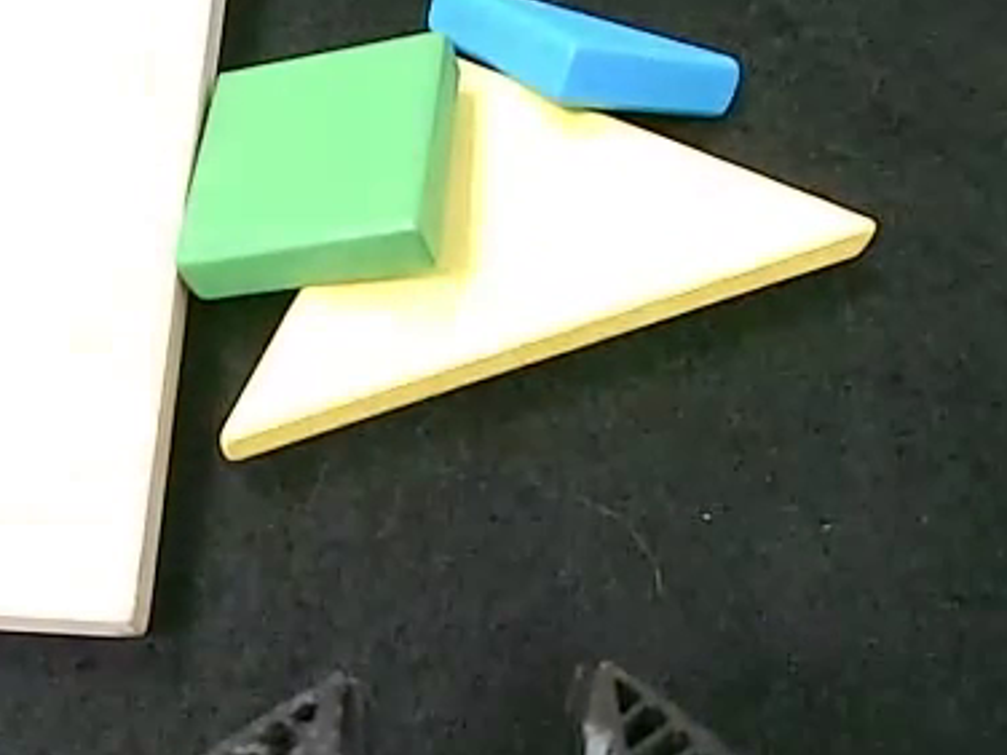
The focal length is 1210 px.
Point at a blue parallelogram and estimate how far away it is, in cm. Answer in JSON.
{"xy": [585, 49], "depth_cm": 17.3}
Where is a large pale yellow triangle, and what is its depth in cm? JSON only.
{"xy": [577, 261], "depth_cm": 17.5}
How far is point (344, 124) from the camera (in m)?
0.170
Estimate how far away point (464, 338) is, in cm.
17.0
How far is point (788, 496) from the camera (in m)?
0.172
